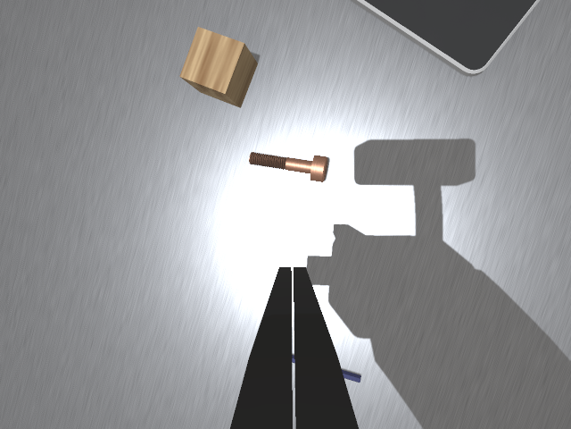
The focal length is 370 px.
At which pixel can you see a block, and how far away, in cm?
(219, 67), 25.4 cm

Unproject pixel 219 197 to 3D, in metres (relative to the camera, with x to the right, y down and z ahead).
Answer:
(-0.053, -0.014, 0.295)

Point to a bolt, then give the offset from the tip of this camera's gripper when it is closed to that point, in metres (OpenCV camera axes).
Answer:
(293, 164), offset (0.003, -0.059, 0.126)

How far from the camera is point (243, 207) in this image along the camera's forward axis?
0.956 ft

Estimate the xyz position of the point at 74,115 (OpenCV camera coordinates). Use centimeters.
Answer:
(-18.3, -8.5, 31.7)

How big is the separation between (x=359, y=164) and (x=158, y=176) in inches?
6.45

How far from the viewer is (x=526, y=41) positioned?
253 millimetres

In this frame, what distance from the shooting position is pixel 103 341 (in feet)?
1.036

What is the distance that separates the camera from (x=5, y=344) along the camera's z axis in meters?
0.333

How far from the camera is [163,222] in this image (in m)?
0.304

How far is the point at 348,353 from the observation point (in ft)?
0.914

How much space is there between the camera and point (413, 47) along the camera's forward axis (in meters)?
0.266

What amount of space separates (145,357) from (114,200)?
136 mm

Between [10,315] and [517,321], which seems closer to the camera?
[517,321]

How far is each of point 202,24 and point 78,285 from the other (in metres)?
0.244

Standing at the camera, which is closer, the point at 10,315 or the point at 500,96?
the point at 500,96

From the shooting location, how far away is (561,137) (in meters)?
0.250

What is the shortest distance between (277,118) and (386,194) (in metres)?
0.102
